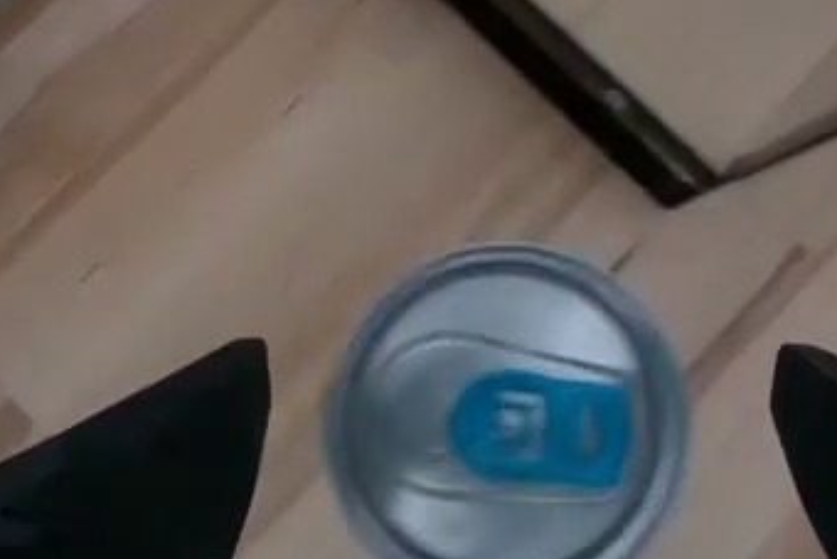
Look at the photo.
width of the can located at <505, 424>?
0.051 m
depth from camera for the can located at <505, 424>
0.109 m
